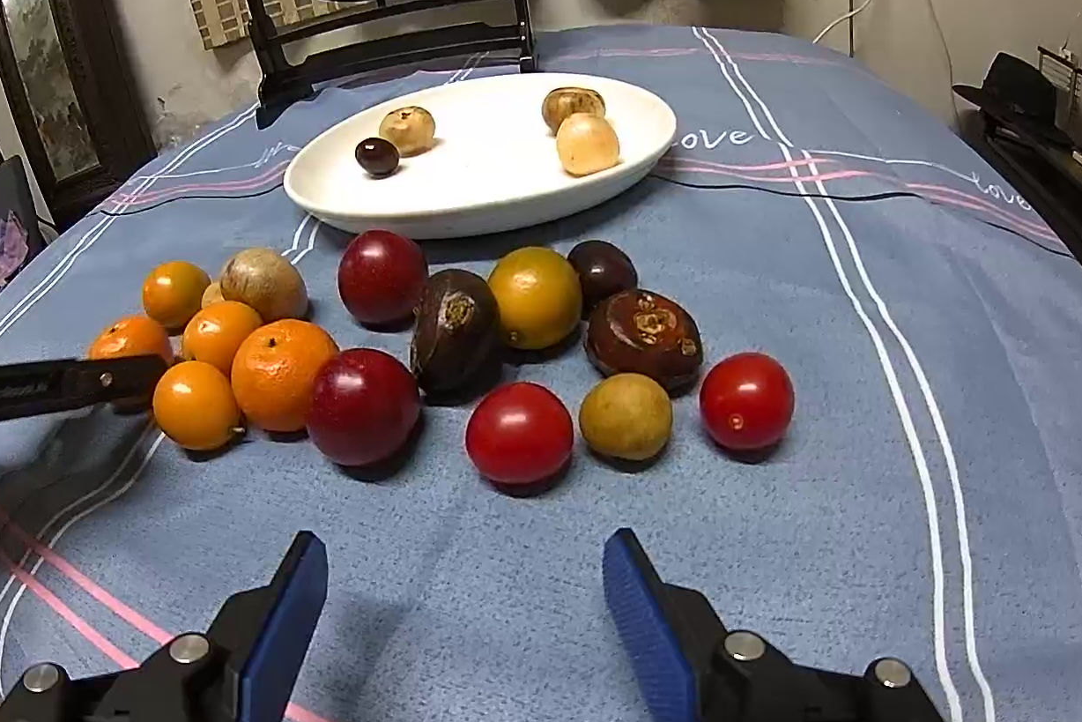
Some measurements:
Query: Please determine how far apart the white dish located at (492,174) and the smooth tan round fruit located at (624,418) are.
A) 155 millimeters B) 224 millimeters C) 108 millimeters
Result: B
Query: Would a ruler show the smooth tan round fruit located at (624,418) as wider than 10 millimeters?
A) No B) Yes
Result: B
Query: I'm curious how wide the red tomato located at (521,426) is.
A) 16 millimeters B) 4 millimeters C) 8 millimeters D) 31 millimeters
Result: D
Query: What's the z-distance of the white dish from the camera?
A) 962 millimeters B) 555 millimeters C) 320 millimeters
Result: C
